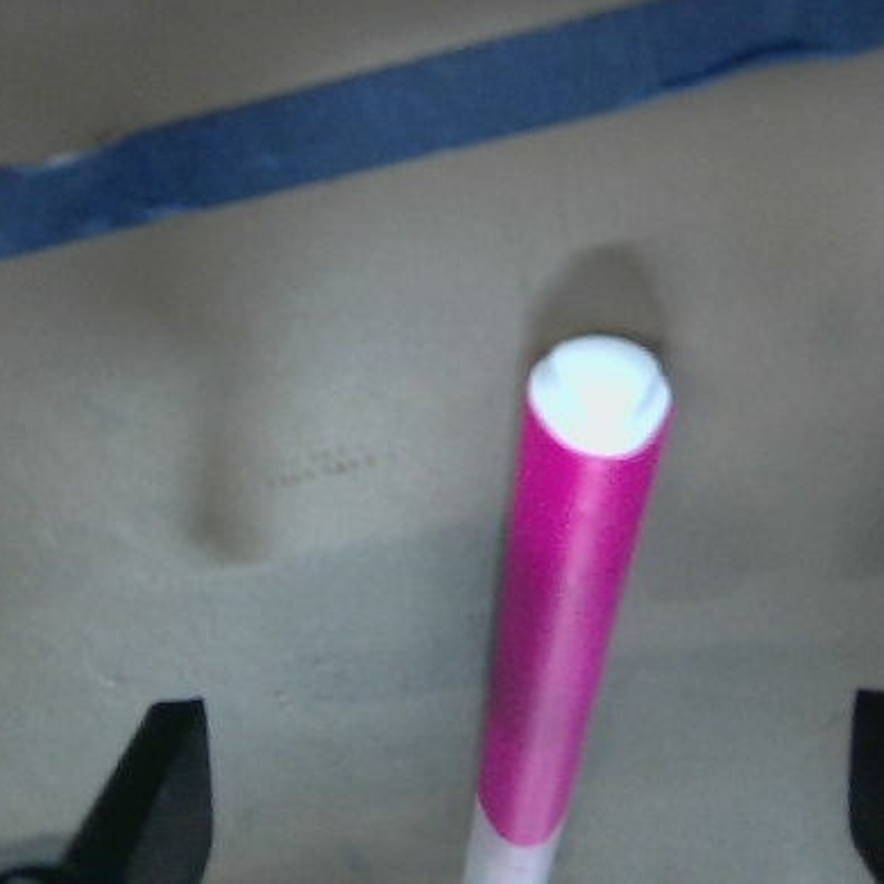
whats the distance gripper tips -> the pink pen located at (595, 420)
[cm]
Roughly 7.2 cm.

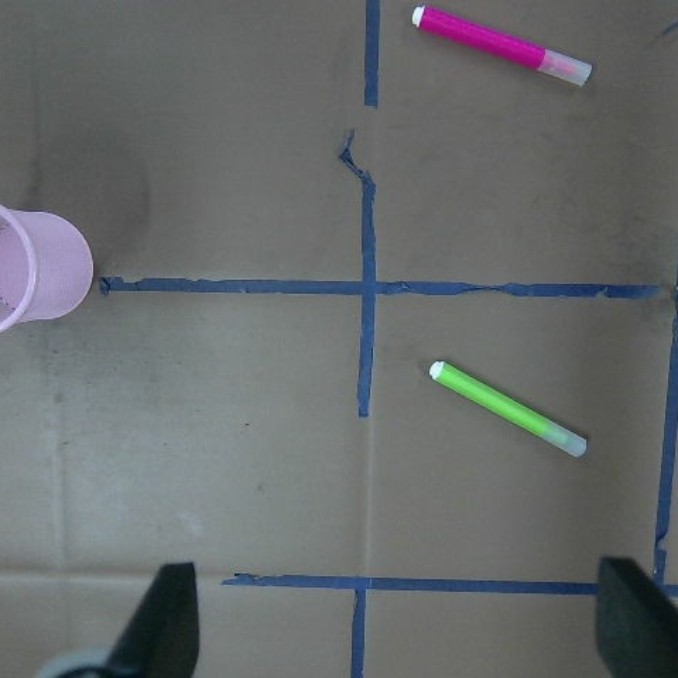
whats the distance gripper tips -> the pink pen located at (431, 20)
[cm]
Roughly 42.1 cm.

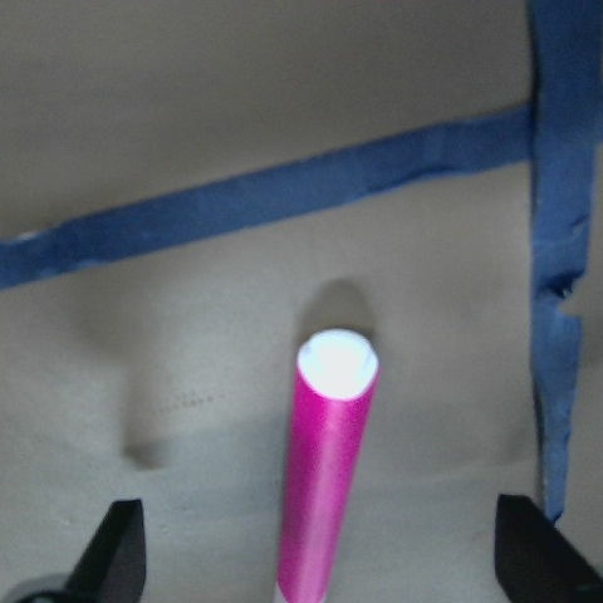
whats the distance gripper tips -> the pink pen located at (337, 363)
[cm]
Roughly 7.1 cm.

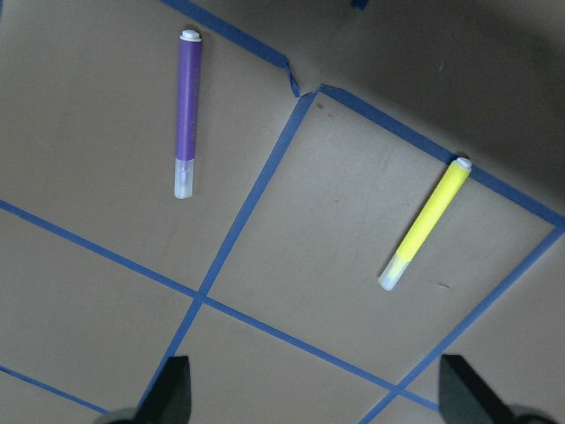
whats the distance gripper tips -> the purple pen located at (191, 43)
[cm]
Roughly 21.3 cm.

